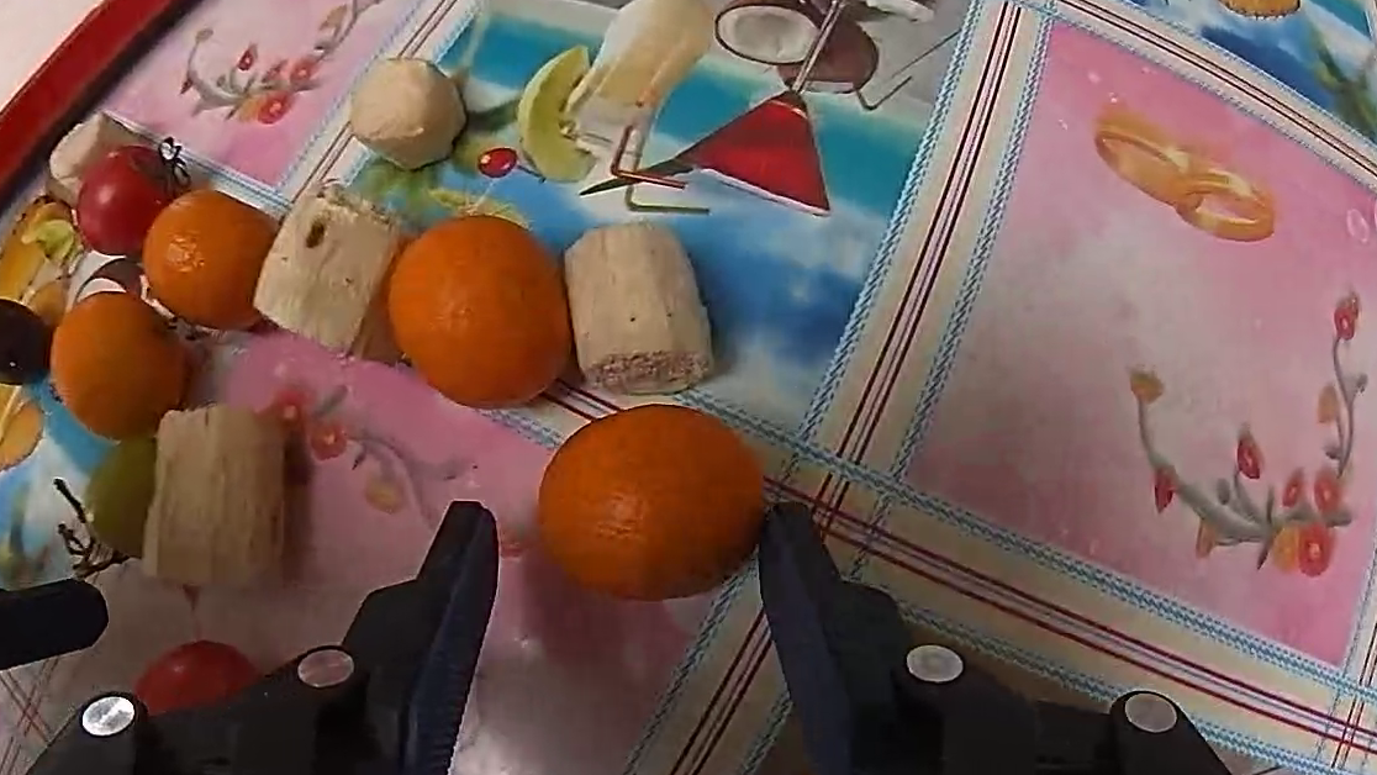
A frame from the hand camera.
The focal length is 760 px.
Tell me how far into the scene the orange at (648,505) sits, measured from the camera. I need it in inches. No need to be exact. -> 4 in
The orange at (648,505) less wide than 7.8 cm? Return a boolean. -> True
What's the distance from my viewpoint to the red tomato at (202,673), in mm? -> 120 mm
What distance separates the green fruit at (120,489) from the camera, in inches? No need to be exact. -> 5 in
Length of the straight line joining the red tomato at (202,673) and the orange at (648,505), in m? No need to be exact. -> 0.10 m
